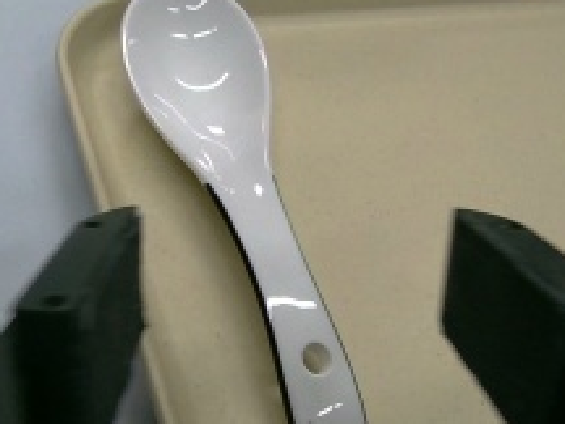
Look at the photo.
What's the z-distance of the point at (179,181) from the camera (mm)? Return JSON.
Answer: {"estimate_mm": 154}
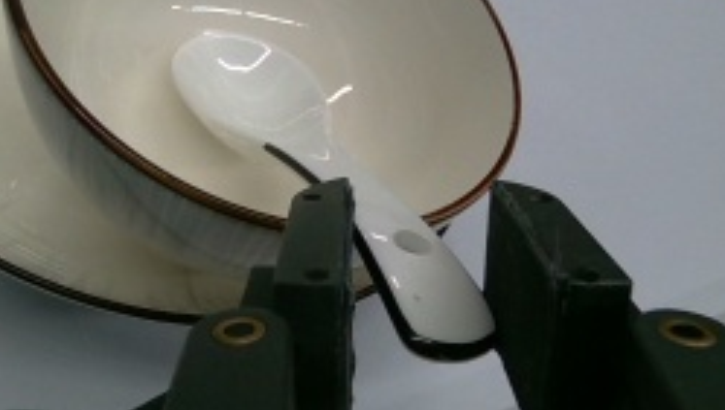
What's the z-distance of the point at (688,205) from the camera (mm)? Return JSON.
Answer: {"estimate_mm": 298}
